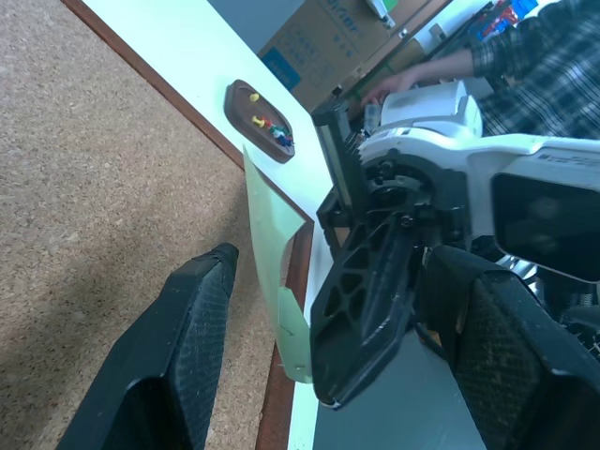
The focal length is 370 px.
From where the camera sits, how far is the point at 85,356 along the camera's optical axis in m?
0.136

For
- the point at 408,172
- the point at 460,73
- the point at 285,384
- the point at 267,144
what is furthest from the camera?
the point at 460,73

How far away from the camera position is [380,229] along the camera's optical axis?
5.33 inches

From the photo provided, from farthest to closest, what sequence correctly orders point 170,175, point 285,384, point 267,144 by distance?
point 267,144 → point 170,175 → point 285,384

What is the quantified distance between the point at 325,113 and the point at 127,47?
0.218m

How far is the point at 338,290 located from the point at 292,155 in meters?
0.326

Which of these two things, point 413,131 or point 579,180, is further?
point 413,131

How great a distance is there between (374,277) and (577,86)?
0.959m

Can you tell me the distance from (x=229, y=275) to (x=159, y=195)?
0.442 ft

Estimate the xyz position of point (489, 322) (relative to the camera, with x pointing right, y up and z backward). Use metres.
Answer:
(0.035, -0.018, -0.068)

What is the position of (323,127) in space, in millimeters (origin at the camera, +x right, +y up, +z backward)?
(10, 40, -148)

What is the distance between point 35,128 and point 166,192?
0.231ft

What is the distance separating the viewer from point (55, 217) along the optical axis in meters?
0.157

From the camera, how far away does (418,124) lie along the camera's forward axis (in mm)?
188

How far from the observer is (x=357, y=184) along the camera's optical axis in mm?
160

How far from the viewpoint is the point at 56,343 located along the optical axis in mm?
131

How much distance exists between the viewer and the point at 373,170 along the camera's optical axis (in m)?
0.175

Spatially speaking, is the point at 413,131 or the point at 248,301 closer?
the point at 413,131

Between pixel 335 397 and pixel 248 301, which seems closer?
pixel 335 397

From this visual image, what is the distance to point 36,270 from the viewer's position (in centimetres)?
13.9

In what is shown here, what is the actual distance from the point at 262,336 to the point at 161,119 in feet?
0.540

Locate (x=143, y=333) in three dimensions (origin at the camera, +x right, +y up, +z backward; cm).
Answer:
(-2.7, -1.8, -6.4)

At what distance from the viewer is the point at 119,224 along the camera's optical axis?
18.0 centimetres
